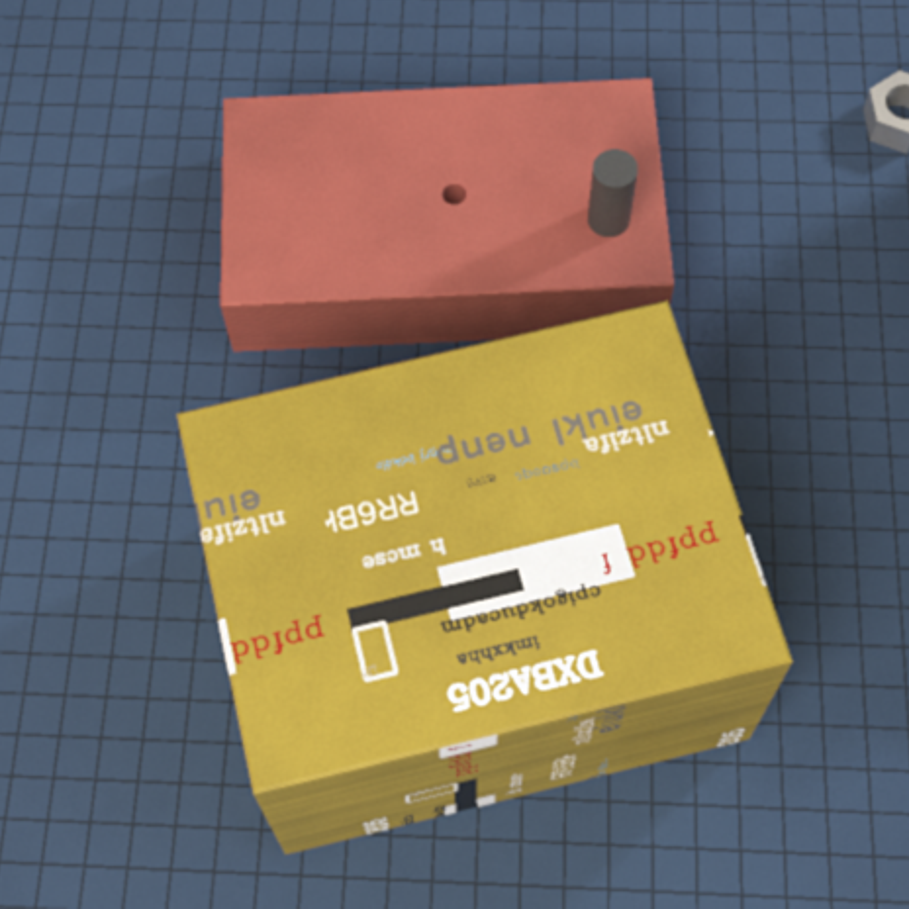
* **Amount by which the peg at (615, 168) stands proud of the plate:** 2.5 centimetres
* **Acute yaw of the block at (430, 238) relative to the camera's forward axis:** 89 degrees
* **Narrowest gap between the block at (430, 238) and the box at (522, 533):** 2.7 centimetres
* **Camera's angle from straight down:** 24 degrees
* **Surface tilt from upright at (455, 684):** 90 degrees
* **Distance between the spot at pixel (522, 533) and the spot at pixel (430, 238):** 11.1 centimetres
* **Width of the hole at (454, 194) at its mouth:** 0.7 centimetres
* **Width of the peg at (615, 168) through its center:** 1.2 centimetres
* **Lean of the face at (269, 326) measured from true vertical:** 0 degrees
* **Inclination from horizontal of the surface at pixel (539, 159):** 0 degrees
